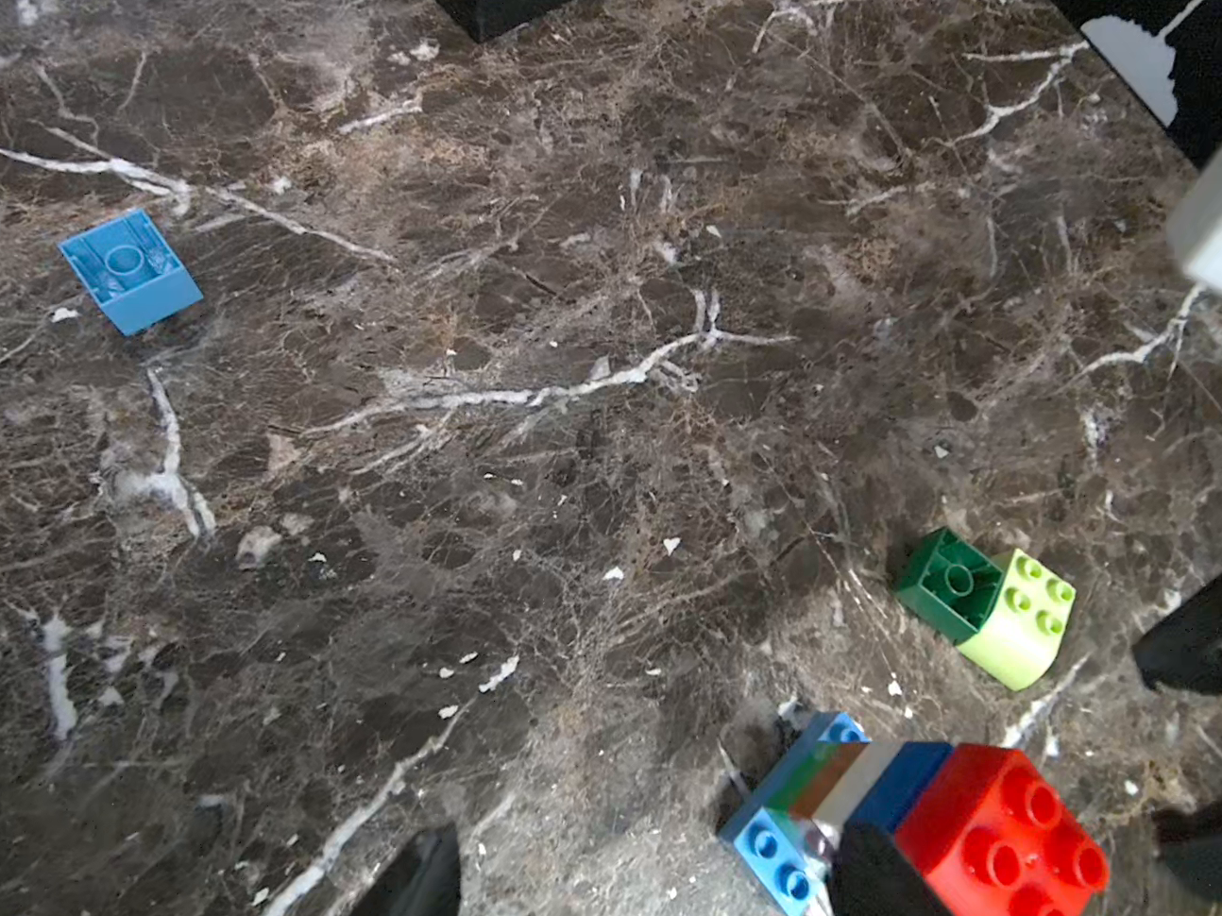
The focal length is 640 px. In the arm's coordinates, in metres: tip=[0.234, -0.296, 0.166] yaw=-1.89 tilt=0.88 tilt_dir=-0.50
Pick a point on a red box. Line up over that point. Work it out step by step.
Red box: pixel (995, 844)
Going straight down, the gripper lands at: (551, 804)
Gap right in the picture: about 0.091 m
Gap up in the picture: about -0.005 m
Picture right, in the arm's axes = (cos(yaw), sin(yaw)) = (cos(-1.89), sin(-1.89)) = (-0.314, -0.949)
Picture up, in the arm's axes = (-sin(yaw), cos(yaw)) = (0.949, -0.314)
Move = gap right * picture right + gap up * picture up = 0.091 * (-0.314, -0.949) + (-0.005) * (0.949, -0.314) = (-0.033, -0.085) m
New position = tip + move = (0.234, -0.296) + (-0.033, -0.085) = (0.201, -0.381) m
Length of the move = sqrt((-0.033)^2 + (-0.085)^2) = 0.091 m
Lined up to begin with (within 0.02 m)? 0.091 >= 0.02, so no
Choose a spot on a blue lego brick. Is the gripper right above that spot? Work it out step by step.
Blue lego brick: pixel (127, 265)
Going straight down, the gripper lands at: (551, 804)
Gap right in the picture: about -0.175 m
Gap up in the picture: about 0.182 m
Picture right, in the arm's axes = (cos(yaw), sin(yaw)) = (cos(-1.89), sin(-1.89)) = (-0.314, -0.949)
Picture up, in the arm's axes = (-sin(yaw), cos(yaw)) = (0.949, -0.314)
Move = gap right * picture right + gap up * picture up = -0.175 * (-0.314, -0.949) + 0.182 * (0.949, -0.314) = (0.228, 0.109) m
New position = tip + move = (0.234, -0.296) + (0.228, 0.109) = (0.462, -0.187) m
Length of the move = sqrt(0.228^2 + 0.109^2) = 0.253 m
Lined up (within 0.02 m)? 0.253 >= 0.02, so no
